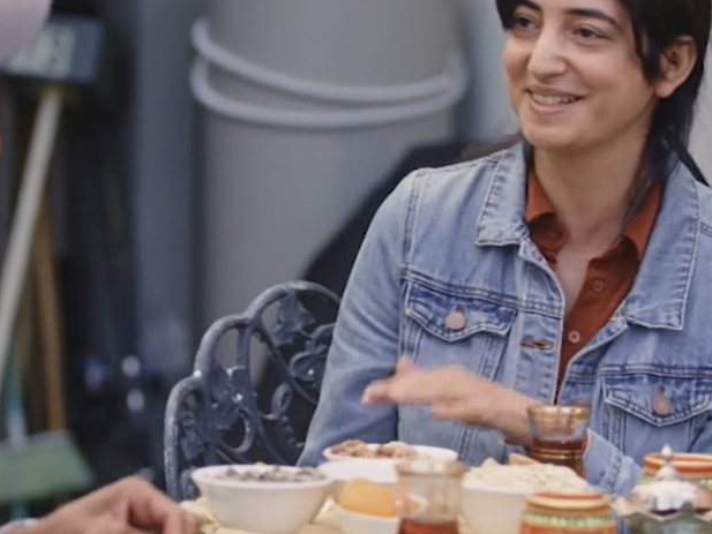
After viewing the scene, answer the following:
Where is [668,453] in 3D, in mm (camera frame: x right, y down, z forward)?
(360, 215, 3487)

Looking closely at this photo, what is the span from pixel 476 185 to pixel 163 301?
14.4 feet

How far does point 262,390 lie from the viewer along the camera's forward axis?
22.7 feet

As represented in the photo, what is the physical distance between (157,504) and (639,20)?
1.37 metres

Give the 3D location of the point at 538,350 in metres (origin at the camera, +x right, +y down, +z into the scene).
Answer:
(0.26, 0.12, 4.33)

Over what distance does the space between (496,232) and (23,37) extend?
1612 millimetres

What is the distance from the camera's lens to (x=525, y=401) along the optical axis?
12.5 ft

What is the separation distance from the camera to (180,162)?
8893 millimetres

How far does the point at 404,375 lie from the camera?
3830 mm

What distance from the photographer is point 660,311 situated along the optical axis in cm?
429

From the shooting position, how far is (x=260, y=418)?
4868mm

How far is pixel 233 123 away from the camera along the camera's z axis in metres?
8.20

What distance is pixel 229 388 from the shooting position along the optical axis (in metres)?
4.78

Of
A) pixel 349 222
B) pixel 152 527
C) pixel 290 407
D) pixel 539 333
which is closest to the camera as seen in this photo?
pixel 152 527

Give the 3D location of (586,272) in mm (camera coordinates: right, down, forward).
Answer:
(338, 8, 4421)

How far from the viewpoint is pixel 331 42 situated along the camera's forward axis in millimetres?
8040

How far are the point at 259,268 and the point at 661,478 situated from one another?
15.9 ft

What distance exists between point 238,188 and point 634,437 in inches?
160

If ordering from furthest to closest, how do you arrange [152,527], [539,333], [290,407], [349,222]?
[349,222] → [290,407] → [539,333] → [152,527]

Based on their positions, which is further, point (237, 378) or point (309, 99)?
point (309, 99)

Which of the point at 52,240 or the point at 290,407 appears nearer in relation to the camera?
the point at 290,407

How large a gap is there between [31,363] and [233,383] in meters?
4.10
